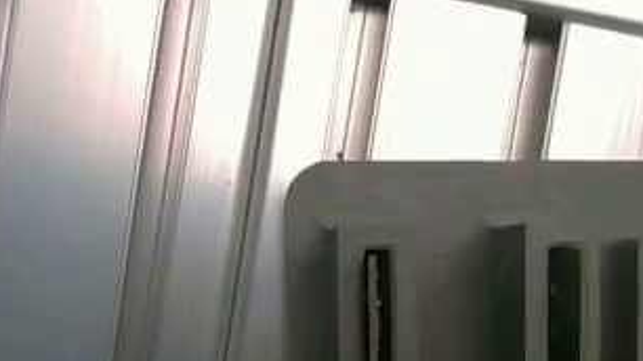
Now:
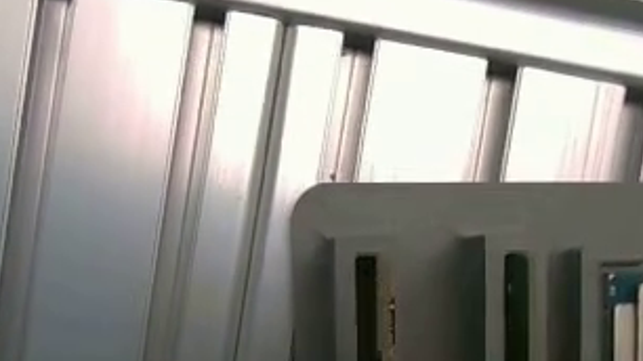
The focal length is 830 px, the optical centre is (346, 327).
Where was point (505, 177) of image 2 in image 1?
[547, 155]
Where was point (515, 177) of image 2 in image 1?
[560, 155]
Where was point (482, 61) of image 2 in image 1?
[520, 17]
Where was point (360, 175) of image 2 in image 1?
[372, 152]
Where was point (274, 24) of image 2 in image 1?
out of view
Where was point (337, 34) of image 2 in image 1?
out of view
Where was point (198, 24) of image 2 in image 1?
out of view
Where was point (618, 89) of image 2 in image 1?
out of view
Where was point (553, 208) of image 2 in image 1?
[605, 193]
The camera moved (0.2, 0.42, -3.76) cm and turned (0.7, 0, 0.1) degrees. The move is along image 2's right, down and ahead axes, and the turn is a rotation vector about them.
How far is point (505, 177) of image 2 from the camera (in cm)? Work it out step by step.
Same point in image 1: (547, 155)
Lens distortion: small
Without the rotation = (547, 155) rotated by (-0.7, 0, -0.1) degrees = (546, 165)
Parallax in x = 546 - 505 = 41 px
Pixels from centre = 546 - 346 = 200 px
Depth = (focal length * move right - pixels from centre * move ahead) / parallax = (830 * 0.2 - 200 * (-3.76)) / 41 = (166 - (-752)) / 41 = 918 / 41 = 22.4 cm
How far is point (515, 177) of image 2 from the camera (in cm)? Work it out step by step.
Same point in image 1: (560, 155)
Lens distortion: small
Without the rotation = (560, 155) rotated by (-0.7, 0, -0.1) degrees = (559, 165)
Parallax in x = 559 - 515 = 44 px
Pixels from centre = 559 - 346 = 213 px
Depth = (focal length * move right - pixels from centre * move ahead) / parallax = (830 * 0.2 - 213 * (-3.76)) / 44 = (166 - (-800.88)) / 44 = 966.88 / 44 = 22.0 cm
